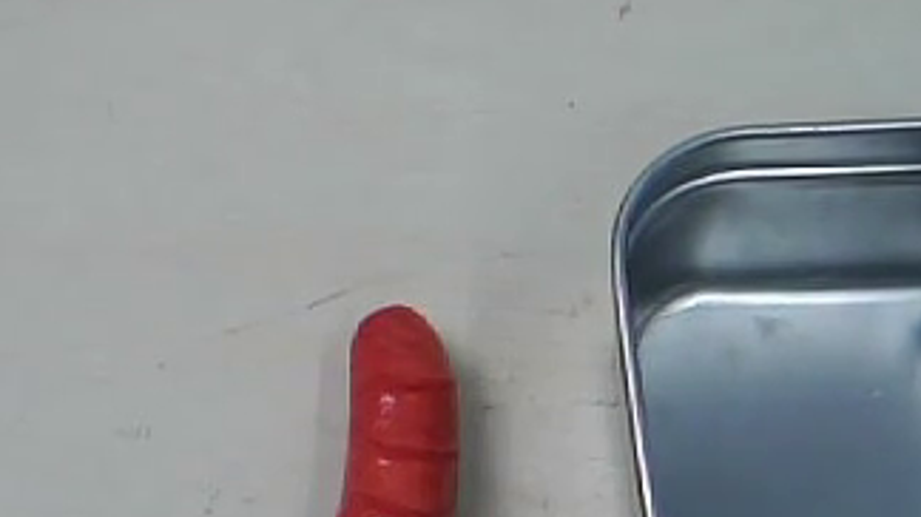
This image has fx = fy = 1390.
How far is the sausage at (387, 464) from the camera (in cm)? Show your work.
Physical span ≈ 2.7 cm
Edges: (347, 459), (457, 473)
Apparent span = √((457 − 347)² + (473 − 459)²) = 111 px
Distance from the camera = focal length × physical span / apparent span = 1390 × 2.7 / 111 = 33.8 cm
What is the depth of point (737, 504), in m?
0.36
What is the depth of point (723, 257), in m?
0.37
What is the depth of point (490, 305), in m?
0.39
